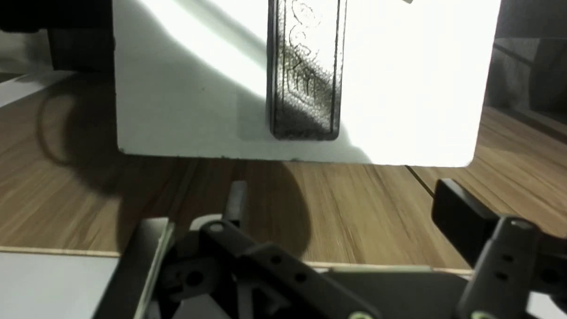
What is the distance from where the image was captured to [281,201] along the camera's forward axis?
1.772ft

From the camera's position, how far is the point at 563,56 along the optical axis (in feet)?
3.718

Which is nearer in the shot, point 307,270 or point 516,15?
point 307,270

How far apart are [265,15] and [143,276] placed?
0.731 ft

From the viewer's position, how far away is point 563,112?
1202 mm

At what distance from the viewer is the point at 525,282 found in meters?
0.084

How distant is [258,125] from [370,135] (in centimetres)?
9.2

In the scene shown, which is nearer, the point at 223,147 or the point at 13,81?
the point at 223,147

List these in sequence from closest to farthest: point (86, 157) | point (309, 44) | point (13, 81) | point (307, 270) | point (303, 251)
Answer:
point (307, 270)
point (309, 44)
point (303, 251)
point (86, 157)
point (13, 81)

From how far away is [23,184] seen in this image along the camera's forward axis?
1.732ft

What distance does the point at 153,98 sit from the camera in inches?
10.89

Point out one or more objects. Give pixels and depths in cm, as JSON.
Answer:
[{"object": "small white table", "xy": [178, 110], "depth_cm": 27.8}, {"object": "dark embossed block", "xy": [305, 68], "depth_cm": 25.9}]

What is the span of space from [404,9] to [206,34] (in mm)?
151

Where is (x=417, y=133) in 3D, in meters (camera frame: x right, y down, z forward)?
(0.110, -0.022, 0.282)

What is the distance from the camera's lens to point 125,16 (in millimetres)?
263

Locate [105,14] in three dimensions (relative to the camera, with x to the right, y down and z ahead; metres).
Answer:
(-0.146, -0.119, 0.279)

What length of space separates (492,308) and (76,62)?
1341 mm

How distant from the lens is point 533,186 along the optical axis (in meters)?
0.654
